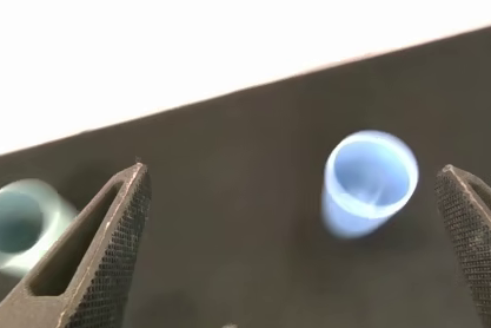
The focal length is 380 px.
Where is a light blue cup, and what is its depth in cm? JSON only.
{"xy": [371, 166], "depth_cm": 36.4}
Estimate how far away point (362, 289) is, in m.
0.389
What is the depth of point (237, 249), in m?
0.410
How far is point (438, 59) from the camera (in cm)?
51.5
